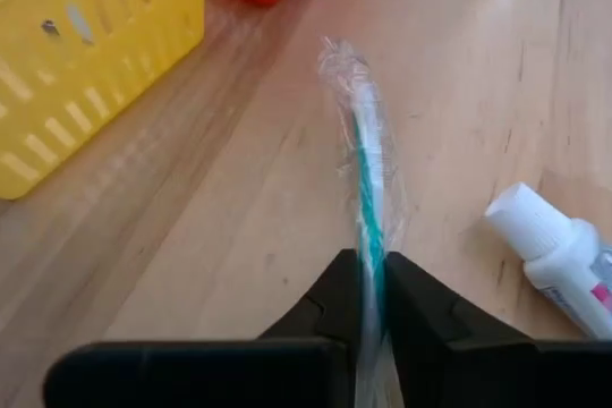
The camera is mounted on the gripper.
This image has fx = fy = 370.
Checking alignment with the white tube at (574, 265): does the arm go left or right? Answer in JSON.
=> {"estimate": "right"}
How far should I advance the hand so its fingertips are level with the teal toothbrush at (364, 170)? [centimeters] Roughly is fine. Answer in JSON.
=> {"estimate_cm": 2}
